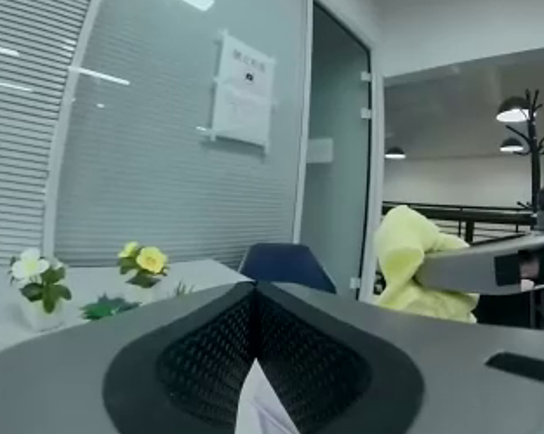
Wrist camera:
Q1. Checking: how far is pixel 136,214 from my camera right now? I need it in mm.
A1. Approx. 857 mm.

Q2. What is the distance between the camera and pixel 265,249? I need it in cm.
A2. Approx. 114.2 cm.

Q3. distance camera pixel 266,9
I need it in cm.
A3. Approx. 109.3 cm.

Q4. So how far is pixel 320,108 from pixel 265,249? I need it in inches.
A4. Approx. 64.9 in.

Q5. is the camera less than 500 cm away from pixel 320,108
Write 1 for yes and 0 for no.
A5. 1

